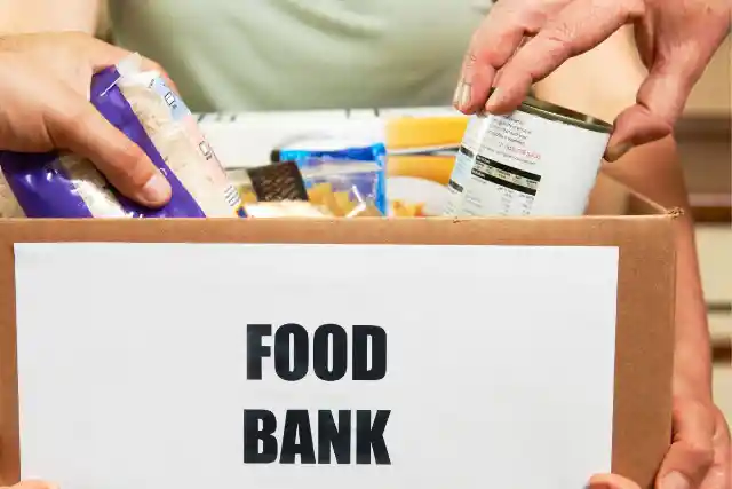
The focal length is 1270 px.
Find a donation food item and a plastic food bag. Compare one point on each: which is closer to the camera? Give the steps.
Donation food item: pixel (527, 163), depth ~ 66.0 cm
Plastic food bag: pixel (309, 188), depth ~ 85.6 cm
Depths: 66.0 < 85.6
Closer to the camera: donation food item
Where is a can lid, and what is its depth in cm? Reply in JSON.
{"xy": [564, 115], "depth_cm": 65.6}
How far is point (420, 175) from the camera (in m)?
0.872
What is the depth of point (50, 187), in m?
0.657
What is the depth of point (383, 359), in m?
0.636
